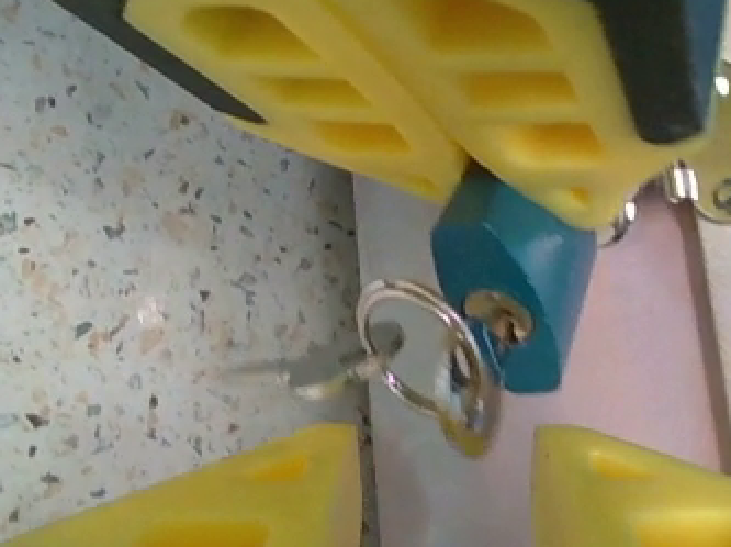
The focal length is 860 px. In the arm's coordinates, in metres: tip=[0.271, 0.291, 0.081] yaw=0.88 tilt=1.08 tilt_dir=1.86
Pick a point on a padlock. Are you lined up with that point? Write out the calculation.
Padlock: pixel (512, 273)
Going straight down, the gripper lands at: (131, 469)
Error right in the picture ≈ -0.002 m
Error up in the picture ≈ 0.019 m
Picture right, in the arm's axes = (cos(yaw), sin(yaw)) = (cos(0.88), sin(0.88)) = (0.637, 0.771)
Picture up, in the arm's axes = (-sin(yaw), cos(yaw)) = (-0.771, 0.637)
Move = error right · picture right + error up · picture up = -0.002 · (0.637, 0.771) + 0.019 · (-0.771, 0.637) = (-0.016, 0.011) m
Target = tip + move = (0.271, 0.291) + (-0.016, 0.011) = (0.255, 0.302) m
Length of the move = √((-0.016)² + 0.011²) = 0.019 m
Lined up (within 0.02 m)? 0.019 < 0.02, so yes
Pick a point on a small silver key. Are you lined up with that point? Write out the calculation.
Small silver key: pixel (306, 374)
Going straight down, the gripper lands at: (131, 469)
Error right in the picture ≈ 0.030 m
Error up in the picture ≈ 0.017 m
Picture right, in the arm's axes = (cos(yaw), sin(yaw)) = (cos(0.88), sin(0.88)) = (0.637, 0.771)
Picture up, in the arm's axes = (-sin(yaw), cos(yaw)) = (-0.771, 0.637)
Move = error right · picture right + error up · picture up = 0.030 · (0.637, 0.771) + 0.017 · (-0.771, 0.637) = (0.006, 0.034) m
Target = tip + move = (0.271, 0.291) + (0.006, 0.034) = (0.277, 0.325) m
Length of the move = √(0.006² + 0.034²) = 0.035 m
Lined up (within 0.02 m)? 0.035 ≥ 0.02, so no
